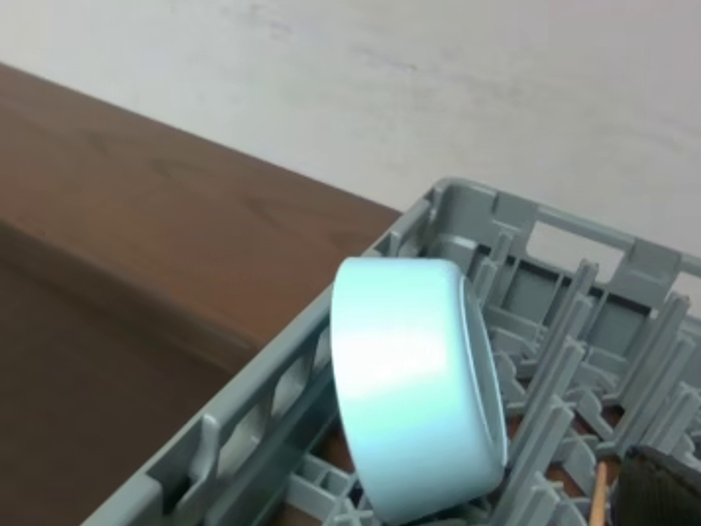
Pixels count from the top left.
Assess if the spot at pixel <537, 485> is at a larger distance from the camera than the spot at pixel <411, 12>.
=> No.
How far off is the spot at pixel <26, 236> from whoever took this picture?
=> Around 43.3 cm.
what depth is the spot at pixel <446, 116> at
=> Around 60.1 cm.
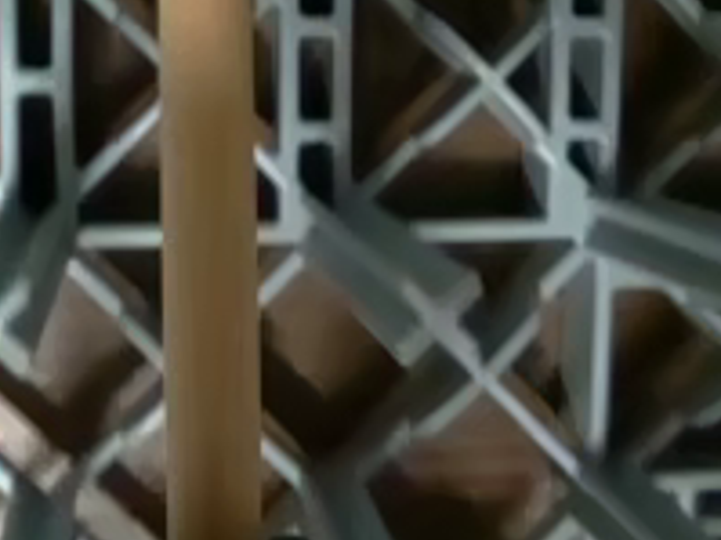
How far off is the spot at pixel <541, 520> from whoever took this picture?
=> Around 23.9 cm.
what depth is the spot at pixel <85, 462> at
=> Around 21.7 cm.
